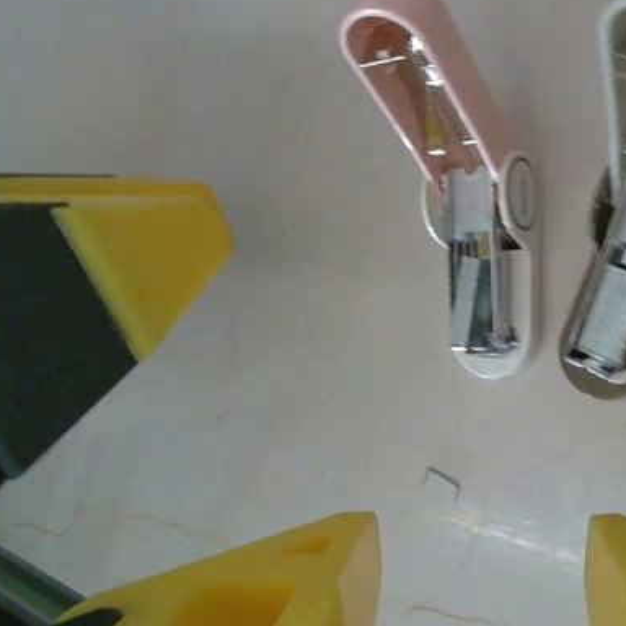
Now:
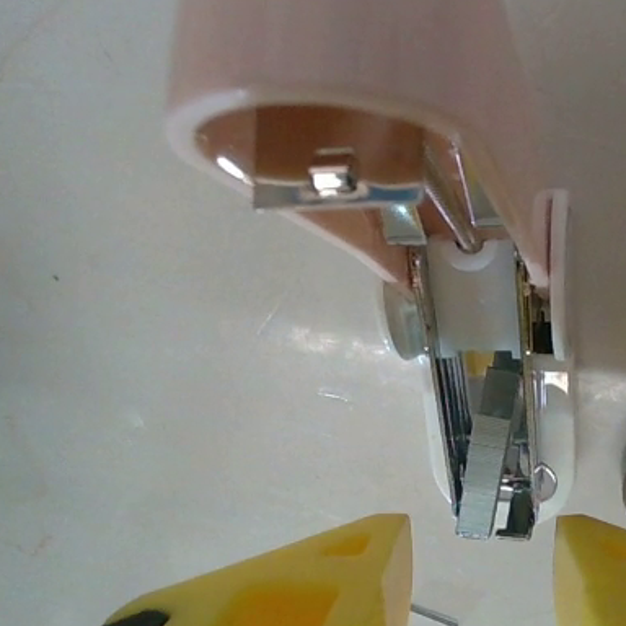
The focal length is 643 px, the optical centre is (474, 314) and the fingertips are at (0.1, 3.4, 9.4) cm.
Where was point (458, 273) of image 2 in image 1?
[464, 183]
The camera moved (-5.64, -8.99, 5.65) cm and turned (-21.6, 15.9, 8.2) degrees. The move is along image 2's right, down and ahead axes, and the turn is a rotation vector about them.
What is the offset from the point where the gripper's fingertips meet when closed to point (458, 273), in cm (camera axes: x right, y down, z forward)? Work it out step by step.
Same point in image 1: (464, 183)
Lens distortion: small
With the camera's turn undone = (464, 183) rotated by (21.6, -15.9, -8.2) degrees = (216, -104)
Parallax in y = -104 - 273 = -377 px
Pixels from centre = -104 - 314 = -418 px
Depth = (focal length * move down - pixels from centre * move ahead) / parallax = (643 * (-8.99) - (-418) * 5.65) / (-377) = (-5780.57 - (-2361.7)) / (-377) = -3418.87 / (-377) = 9.1 cm
Right of the camera = (x - centre x) * depth / focal length = (458 - 474) * 9.1 / 643 = -0.2 cm
Down from the camera = (y - centre y) * depth / focal length = (273 - 314) * 9.1 / 643 = -0.6 cm
Offset = (right, down, depth) - fingertips = (-0.2, -0.6, 9.1) - (0.1, 3.4, 9.4) = (-0.3, -4.0, -0.3) cm
Between the fingers? no
